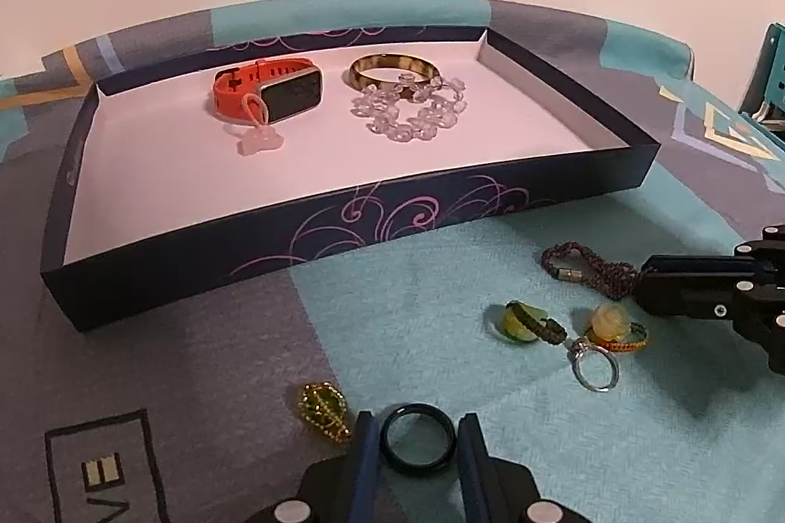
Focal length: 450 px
Input: Would the orange watch need a longer hook than the gold charm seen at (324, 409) to pull it in to the camera? Format: JSON
Output: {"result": "yes"}
Input: To crop the orange watch out of the photo while keeping the gold charm, which edge should you trim from: bottom or top? Format: JSON
Output: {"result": "top"}
Input: If this photo were flipped upside down, would the orange watch appear below the gold charm? Format: JSON
Output: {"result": "yes"}
